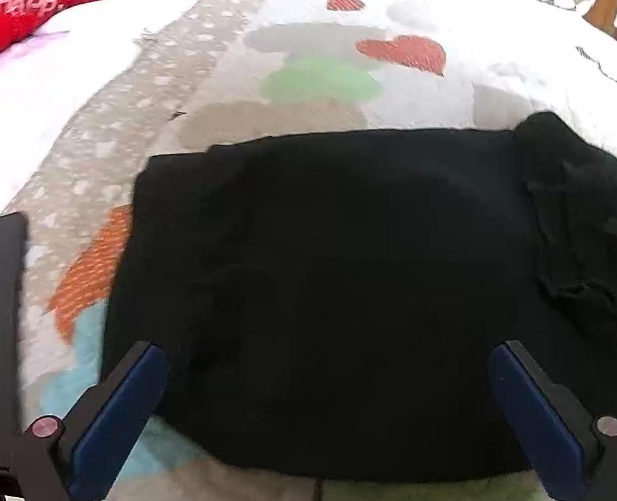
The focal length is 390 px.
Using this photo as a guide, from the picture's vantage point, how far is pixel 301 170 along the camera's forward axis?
181mm

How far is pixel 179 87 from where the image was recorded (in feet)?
0.958

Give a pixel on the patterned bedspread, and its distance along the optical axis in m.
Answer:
(321, 71), 0.306 m

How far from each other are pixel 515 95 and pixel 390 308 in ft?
0.882

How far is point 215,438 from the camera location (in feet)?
0.403

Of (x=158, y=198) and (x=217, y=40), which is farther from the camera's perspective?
(x=217, y=40)

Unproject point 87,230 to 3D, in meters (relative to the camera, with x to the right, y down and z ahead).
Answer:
(-0.133, -0.011, 0.205)

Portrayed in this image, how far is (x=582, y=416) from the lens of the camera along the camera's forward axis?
0.064 m

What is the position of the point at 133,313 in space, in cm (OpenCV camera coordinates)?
(-6.9, 2.5, 14.0)

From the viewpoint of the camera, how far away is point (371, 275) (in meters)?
0.157

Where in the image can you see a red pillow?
[3, 9]

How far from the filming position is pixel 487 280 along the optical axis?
158 millimetres

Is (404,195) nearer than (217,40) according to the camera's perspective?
Yes

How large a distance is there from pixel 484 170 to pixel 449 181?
3.4cm

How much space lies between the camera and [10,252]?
0.187m

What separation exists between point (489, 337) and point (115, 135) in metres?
0.273

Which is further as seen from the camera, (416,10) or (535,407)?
(416,10)

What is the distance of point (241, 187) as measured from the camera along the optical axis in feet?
0.564

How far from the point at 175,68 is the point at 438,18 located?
0.314 m
